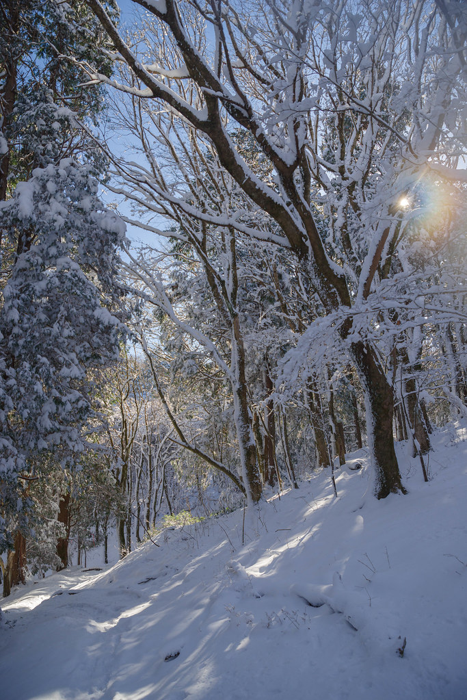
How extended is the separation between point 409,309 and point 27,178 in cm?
928

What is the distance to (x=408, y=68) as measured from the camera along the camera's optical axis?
5.49 m

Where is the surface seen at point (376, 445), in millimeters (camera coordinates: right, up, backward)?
(1931, -1284, -5199)

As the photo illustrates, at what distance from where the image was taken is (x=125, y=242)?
8.38 m

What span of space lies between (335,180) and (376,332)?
16.5 feet

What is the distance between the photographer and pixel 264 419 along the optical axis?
1405cm

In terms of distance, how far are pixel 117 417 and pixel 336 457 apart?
9256 mm

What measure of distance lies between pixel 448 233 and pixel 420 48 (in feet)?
7.39

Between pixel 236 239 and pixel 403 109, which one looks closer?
pixel 403 109

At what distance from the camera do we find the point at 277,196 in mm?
5559

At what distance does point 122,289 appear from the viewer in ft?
29.9

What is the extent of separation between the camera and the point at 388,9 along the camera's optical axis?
15.3 ft

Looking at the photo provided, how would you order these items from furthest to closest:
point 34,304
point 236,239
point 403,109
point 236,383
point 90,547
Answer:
point 90,547
point 236,239
point 236,383
point 34,304
point 403,109

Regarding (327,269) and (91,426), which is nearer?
(327,269)

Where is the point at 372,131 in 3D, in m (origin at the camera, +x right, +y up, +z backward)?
(2.23, 3.52, -6.19)

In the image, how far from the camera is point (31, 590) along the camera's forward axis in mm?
12766

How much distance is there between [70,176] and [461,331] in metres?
9.60

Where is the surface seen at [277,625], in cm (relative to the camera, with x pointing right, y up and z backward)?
(38, -233, -327)

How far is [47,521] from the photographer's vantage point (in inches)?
521

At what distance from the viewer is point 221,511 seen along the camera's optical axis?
13938mm

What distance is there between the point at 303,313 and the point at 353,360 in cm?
736

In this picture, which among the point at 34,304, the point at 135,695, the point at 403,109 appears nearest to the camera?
the point at 135,695
